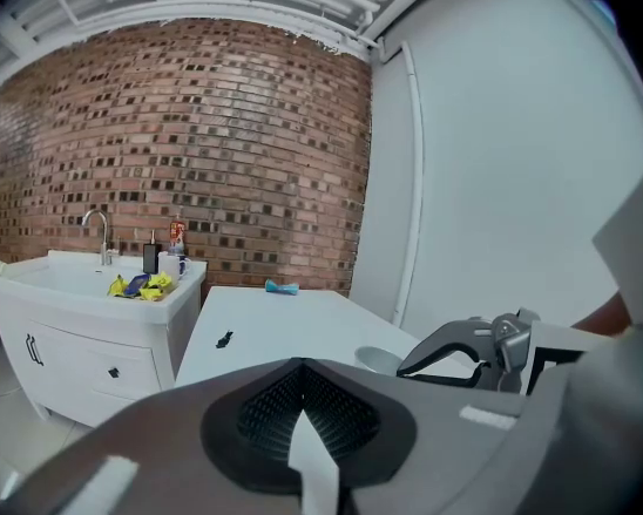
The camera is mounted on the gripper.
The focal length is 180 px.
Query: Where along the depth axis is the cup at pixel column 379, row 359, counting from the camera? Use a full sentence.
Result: The distance from the camera to the cup at pixel column 379, row 359 comes out to 233 millimetres.
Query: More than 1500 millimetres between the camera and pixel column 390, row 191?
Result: no
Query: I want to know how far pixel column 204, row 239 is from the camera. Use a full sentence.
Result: The z-distance from the camera to pixel column 204, row 239 is 730 millimetres.
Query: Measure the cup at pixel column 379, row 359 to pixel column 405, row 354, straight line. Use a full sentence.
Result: The straight-line distance between the cup at pixel column 379, row 359 and pixel column 405, row 354 is 212 millimetres.
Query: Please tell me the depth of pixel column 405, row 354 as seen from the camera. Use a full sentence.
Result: Measured from the camera, pixel column 405, row 354 is 383 millimetres away.
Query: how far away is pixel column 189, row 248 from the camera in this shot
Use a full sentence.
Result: In camera coordinates, pixel column 189, row 248 has a depth of 702 millimetres.
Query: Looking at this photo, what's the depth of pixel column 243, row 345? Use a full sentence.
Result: The z-distance from the camera to pixel column 243, row 345 is 315 millimetres.
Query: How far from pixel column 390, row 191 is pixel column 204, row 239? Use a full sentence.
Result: The vector from pixel column 204, row 239 to pixel column 390, row 191 has a length of 954 millimetres.
